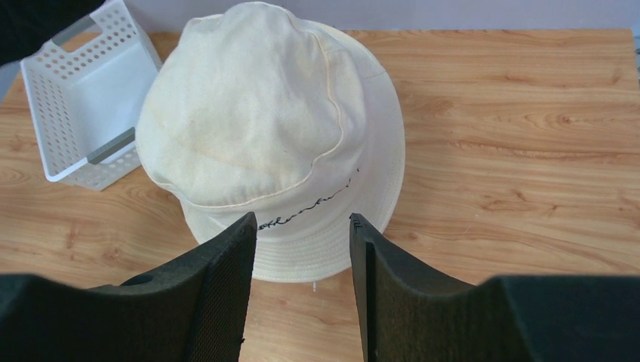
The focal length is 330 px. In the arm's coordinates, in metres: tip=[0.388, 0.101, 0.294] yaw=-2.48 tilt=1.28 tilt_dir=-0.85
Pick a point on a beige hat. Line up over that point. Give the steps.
Beige hat: pixel (269, 132)
Where the gripper would land: (355, 282)
Error right in the picture ≈ -0.027 m
Error up in the picture ≈ 0.061 m
Picture right, in the arm's axes = (cos(yaw), sin(yaw)) = (cos(-2.48), sin(-2.48)) = (-0.789, -0.614)
Picture up, in the arm's axes = (-sin(yaw), cos(yaw)) = (0.614, -0.789)
Move = error right × picture right + error up × picture up = -0.027 × (-0.789, -0.614) + 0.061 × (0.614, -0.789) = (0.059, -0.032) m
Target = tip + move = (0.388, 0.101) + (0.059, -0.032) = (0.447, 0.069) m
Length of the move = √(0.059² + (-0.032)²) = 0.067 m
Lined up before the move (within 0.02 m)? 0.067 ≥ 0.02, so no
